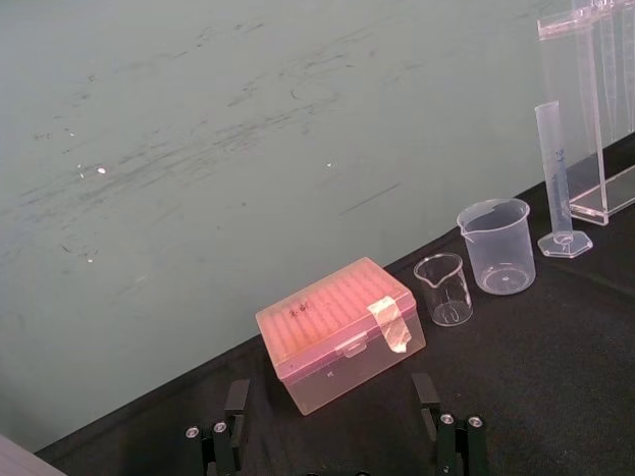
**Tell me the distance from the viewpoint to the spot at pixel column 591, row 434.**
21.1 cm

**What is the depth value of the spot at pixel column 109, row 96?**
54.3 cm

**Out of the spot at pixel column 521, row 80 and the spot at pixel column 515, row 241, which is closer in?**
The spot at pixel column 515, row 241

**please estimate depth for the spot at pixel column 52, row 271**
59.0 cm

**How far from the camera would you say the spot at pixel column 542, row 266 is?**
34.7 cm

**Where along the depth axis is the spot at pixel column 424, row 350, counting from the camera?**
33.1 cm

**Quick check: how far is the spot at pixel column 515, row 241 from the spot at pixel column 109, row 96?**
52.9 cm

